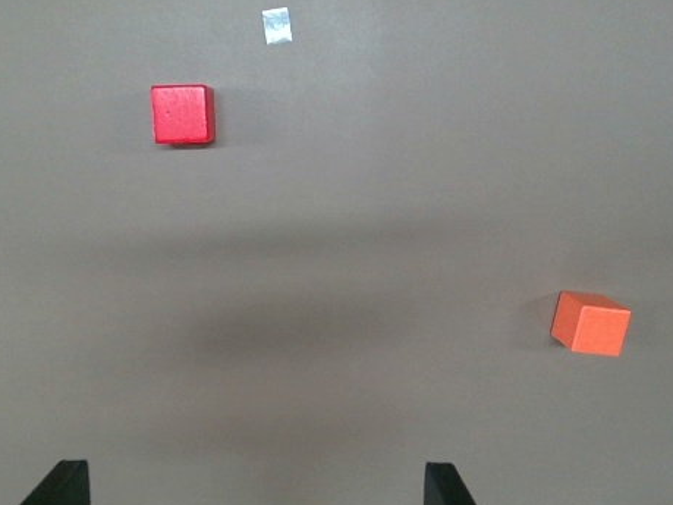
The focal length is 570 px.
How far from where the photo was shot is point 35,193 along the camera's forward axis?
53.9 centimetres

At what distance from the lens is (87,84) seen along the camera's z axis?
52.1 centimetres

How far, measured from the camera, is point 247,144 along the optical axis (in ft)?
1.797

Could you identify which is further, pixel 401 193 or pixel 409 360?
pixel 409 360

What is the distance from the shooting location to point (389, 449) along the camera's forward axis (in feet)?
2.092

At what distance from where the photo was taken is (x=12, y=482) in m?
0.609

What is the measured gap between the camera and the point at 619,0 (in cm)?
54.7

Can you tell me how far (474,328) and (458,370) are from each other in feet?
0.166

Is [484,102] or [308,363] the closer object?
[484,102]

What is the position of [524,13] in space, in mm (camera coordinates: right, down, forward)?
(174, -221, 542)

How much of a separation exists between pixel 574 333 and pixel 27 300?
0.553m

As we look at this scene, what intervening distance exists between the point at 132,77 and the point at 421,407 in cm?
45.2

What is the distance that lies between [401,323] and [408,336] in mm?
17

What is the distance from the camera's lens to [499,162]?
573 mm

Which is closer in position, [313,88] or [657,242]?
[313,88]

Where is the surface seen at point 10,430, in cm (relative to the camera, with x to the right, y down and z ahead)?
(-35.8, 19.6, 59.4)

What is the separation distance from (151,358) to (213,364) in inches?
2.58

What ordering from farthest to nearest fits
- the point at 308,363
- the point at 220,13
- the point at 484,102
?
the point at 308,363, the point at 484,102, the point at 220,13

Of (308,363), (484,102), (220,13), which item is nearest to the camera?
(220,13)

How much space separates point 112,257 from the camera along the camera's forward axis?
1.840 feet

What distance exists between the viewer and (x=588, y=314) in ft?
1.859

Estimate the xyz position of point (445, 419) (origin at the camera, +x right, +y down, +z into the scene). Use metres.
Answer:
(0.119, 0.184, 0.634)

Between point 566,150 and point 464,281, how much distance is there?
0.162 metres
